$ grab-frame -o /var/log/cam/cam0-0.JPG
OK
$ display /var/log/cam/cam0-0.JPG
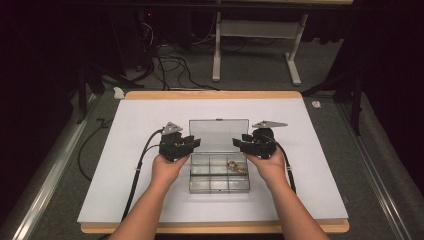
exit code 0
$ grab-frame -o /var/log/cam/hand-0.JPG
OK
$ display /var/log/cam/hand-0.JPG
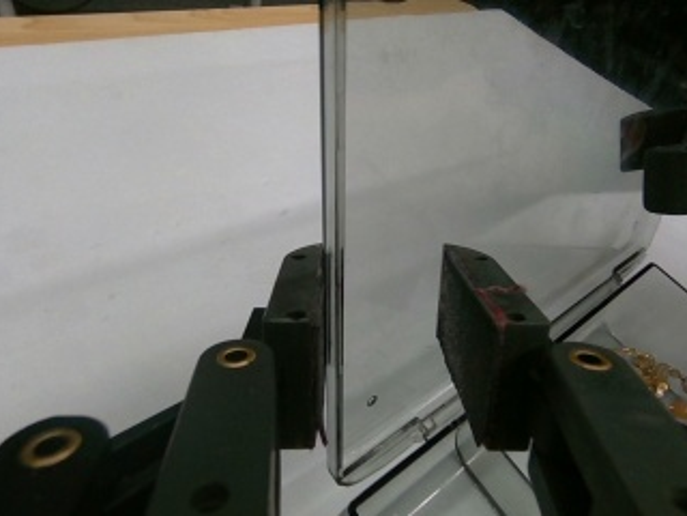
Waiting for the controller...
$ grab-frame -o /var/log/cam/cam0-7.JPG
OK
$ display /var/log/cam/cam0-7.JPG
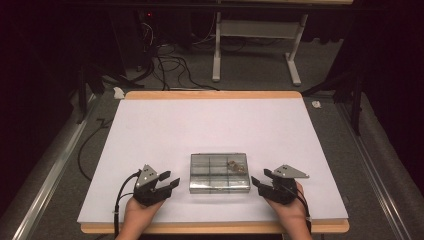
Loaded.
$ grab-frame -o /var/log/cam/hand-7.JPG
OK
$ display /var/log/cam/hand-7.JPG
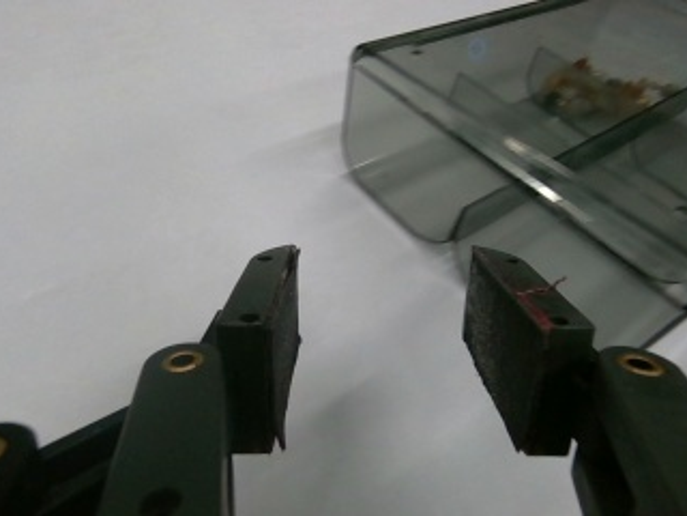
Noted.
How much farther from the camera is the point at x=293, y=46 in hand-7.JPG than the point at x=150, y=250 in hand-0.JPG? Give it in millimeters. 48 millimetres
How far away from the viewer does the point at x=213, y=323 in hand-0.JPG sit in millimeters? 189 millimetres
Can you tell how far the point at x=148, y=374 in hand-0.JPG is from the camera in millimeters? 170 millimetres
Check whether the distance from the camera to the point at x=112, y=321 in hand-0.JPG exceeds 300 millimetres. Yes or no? no
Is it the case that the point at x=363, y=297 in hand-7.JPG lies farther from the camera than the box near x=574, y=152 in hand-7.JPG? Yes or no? no
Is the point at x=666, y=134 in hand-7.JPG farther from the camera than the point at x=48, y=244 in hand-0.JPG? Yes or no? yes
